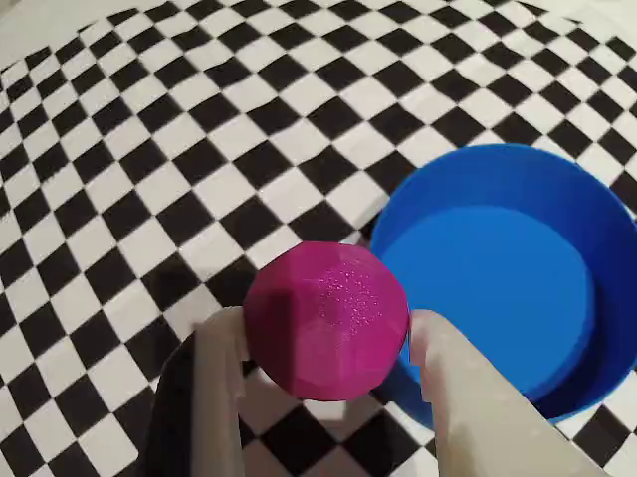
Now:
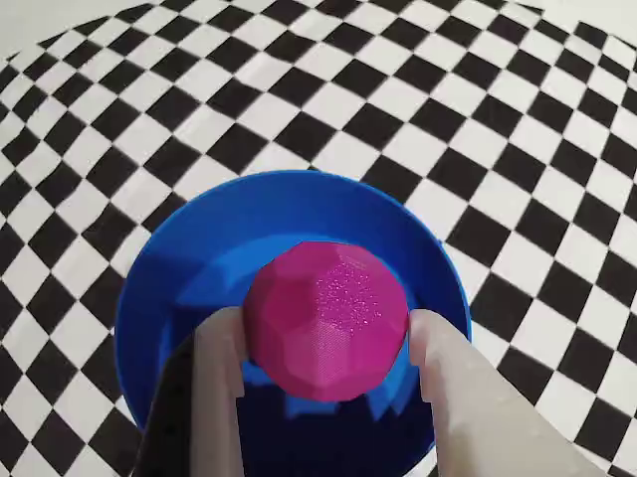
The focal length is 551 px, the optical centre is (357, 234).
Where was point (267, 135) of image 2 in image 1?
[484, 124]
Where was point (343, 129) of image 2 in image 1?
[548, 135]
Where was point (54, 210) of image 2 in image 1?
[267, 138]
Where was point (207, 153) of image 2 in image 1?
[432, 125]
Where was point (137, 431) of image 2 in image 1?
hidden
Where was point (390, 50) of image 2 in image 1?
[584, 80]
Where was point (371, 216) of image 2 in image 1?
[582, 204]
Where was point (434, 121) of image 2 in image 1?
[616, 147]
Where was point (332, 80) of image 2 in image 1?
[539, 93]
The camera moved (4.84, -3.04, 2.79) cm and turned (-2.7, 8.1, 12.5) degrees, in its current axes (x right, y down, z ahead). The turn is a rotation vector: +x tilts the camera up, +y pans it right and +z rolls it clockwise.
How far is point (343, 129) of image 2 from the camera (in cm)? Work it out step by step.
Match in image 1: (548, 135)
Lens distortion: too large to triangulate
Estimated depth ≈ 22.3 cm
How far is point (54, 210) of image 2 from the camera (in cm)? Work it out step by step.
Match in image 1: (267, 138)
Lens distortion: too large to triangulate
Estimated depth ≈ 20.2 cm
